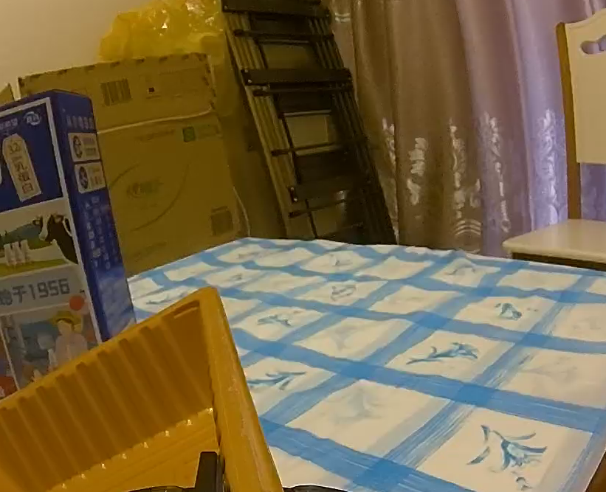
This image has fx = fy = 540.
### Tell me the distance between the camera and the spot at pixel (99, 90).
0.88 meters

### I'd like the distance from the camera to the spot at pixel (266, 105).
1.58 meters

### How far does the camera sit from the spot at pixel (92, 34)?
1.36 meters

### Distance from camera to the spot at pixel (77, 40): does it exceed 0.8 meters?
yes

